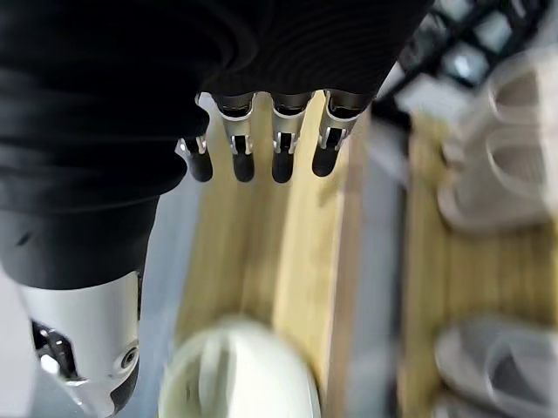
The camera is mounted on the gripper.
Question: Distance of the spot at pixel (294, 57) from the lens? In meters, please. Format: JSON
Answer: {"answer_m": 0.07}

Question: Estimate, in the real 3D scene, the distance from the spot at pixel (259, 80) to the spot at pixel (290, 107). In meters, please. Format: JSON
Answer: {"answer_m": 0.06}

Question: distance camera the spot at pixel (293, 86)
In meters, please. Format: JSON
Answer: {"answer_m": 0.08}

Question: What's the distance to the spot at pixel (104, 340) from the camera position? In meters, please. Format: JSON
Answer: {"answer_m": 0.07}

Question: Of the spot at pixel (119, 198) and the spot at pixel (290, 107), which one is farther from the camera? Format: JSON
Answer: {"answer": "spot at pixel (290, 107)"}

